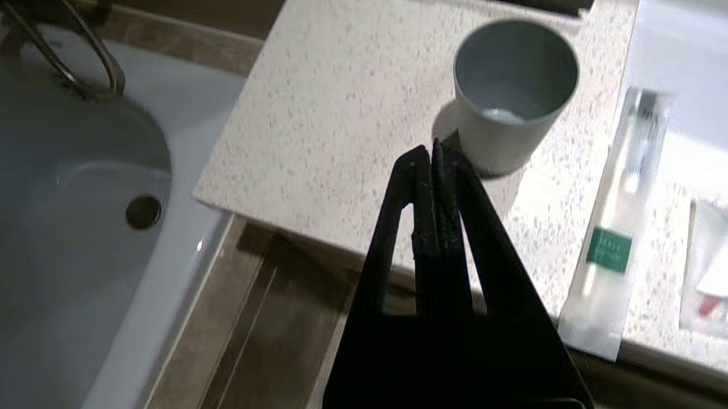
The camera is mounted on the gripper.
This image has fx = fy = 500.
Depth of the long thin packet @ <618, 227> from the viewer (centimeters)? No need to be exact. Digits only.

36

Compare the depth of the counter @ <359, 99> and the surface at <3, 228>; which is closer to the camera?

counter @ <359, 99>

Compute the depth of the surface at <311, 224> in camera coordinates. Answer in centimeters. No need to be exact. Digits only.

40

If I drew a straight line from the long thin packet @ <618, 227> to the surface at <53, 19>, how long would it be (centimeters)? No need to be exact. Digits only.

88

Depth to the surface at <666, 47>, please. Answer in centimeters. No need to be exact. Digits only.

54

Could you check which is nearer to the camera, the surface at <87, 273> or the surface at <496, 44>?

surface at <496, 44>

